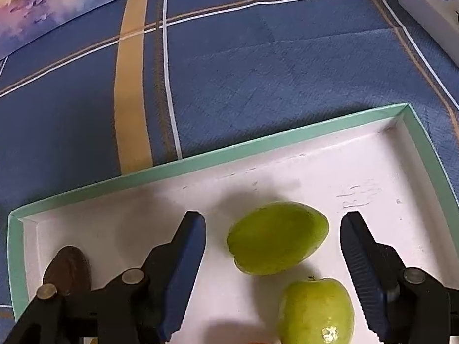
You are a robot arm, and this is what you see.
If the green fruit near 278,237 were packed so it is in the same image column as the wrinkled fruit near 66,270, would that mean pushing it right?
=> No
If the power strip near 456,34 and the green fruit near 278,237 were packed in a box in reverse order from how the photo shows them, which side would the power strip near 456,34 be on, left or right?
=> Left
